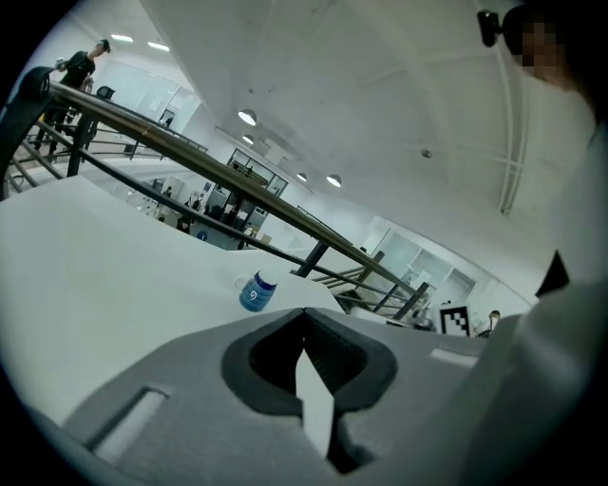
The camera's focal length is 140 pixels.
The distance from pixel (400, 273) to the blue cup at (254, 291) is 5.6 m.
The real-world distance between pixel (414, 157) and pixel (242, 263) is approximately 4.0 m.
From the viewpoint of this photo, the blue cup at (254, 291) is 0.3 m away.
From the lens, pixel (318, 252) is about 0.8 m away.
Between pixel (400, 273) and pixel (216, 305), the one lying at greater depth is pixel (400, 273).
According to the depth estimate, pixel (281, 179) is 6.6 m from the camera.
